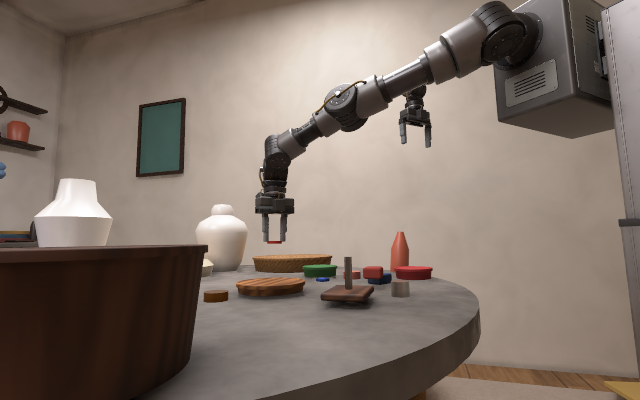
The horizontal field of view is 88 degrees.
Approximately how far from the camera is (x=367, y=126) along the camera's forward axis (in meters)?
2.699

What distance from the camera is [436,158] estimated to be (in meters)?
2.513

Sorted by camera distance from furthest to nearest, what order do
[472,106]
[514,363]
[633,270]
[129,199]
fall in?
[129,199] > [472,106] > [514,363] > [633,270]

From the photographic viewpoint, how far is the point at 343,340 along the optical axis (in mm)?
441

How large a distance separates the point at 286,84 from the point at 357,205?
126.7 centimetres

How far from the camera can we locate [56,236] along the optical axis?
1038 mm

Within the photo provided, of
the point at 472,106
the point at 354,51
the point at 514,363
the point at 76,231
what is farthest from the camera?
the point at 354,51

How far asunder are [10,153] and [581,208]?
497.5 cm

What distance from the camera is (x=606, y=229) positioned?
2.153m

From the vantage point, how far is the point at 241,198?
2.970 meters

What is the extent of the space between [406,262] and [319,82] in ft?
6.709

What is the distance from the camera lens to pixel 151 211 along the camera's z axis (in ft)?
10.662

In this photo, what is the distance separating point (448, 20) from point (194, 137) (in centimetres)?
242.8

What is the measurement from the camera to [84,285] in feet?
0.850

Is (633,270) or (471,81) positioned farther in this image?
(471,81)

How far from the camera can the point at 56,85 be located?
3769 millimetres

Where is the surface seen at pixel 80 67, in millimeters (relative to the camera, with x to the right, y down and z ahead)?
(-2715, -1502, 3764)

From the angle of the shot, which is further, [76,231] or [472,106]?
[472,106]

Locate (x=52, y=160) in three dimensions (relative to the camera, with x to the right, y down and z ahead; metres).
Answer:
(-2.970, -0.439, 3.687)

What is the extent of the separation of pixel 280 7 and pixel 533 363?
3474 mm

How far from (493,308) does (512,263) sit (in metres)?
0.337

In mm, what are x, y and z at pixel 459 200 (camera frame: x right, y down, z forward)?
(1022, 4, 2433)

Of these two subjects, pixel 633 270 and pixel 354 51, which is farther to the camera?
pixel 354 51
